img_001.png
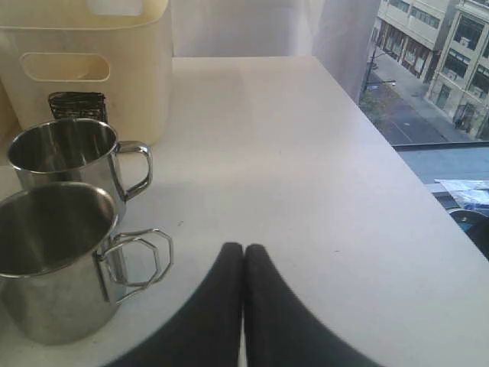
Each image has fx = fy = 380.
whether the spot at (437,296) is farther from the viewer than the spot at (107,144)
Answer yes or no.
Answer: no
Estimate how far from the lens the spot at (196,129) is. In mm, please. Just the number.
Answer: 478
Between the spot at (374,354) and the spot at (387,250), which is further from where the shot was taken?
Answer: spot at (387,250)
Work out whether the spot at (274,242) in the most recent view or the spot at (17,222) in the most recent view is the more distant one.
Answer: spot at (274,242) in the most recent view
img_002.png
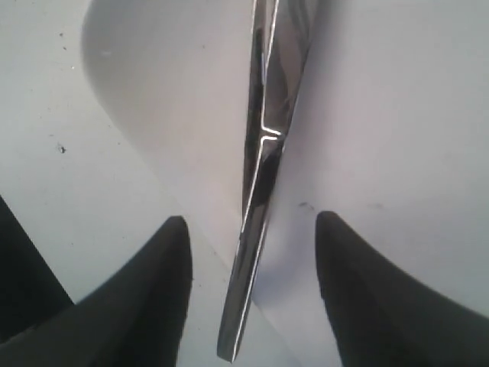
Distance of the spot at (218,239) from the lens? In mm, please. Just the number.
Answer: 189
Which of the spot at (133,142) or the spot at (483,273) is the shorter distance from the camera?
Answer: spot at (483,273)
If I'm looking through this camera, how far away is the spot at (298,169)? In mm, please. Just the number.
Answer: 165
